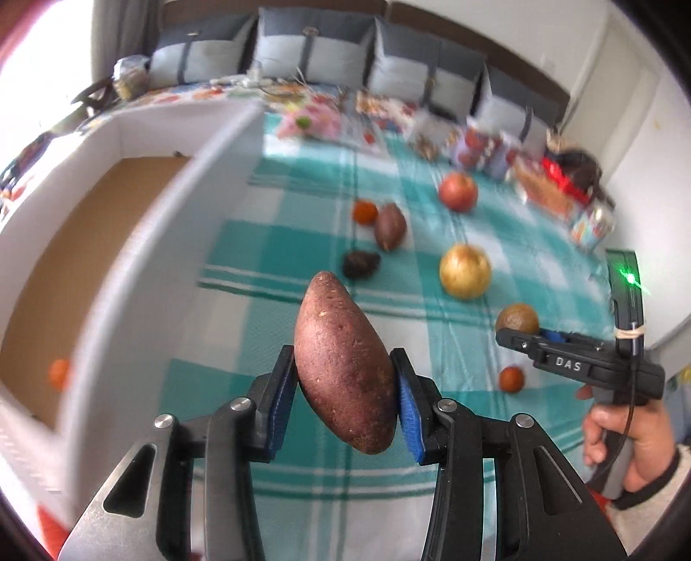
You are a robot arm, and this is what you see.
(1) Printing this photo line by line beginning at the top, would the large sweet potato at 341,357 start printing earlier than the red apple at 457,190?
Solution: no
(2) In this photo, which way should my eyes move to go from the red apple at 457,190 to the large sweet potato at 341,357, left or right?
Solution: left
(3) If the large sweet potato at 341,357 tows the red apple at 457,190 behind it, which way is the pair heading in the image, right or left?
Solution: left
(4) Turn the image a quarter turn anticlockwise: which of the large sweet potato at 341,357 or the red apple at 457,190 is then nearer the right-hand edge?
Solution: the large sweet potato
